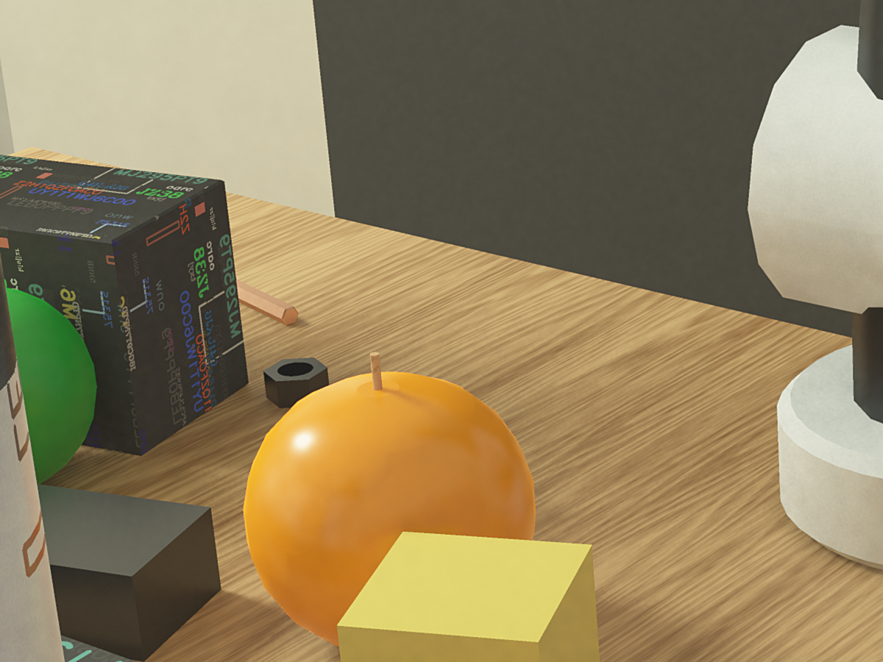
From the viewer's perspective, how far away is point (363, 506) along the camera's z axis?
0.657 m

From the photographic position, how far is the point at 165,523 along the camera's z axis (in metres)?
0.724

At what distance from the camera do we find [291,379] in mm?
857

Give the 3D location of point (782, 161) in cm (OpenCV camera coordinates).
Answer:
(9.5, -4.7, 70.9)

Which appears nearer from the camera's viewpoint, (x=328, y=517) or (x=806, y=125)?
(x=328, y=517)

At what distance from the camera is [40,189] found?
86.0cm

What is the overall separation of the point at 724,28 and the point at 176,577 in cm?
49.9

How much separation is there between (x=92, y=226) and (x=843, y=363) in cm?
24.5

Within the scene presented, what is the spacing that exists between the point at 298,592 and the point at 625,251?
56.5 centimetres

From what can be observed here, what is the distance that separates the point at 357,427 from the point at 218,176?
2572 millimetres

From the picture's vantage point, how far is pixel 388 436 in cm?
66.4

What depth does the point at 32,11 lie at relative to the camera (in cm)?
317.3

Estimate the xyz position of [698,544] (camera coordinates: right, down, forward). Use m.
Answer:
(0.075, 0.063, 0.743)

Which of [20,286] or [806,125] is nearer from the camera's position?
[806,125]

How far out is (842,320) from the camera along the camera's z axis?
3.723 feet

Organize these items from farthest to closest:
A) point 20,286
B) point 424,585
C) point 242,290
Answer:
point 242,290
point 20,286
point 424,585

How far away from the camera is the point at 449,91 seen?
125.5 centimetres

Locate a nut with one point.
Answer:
(294, 380)
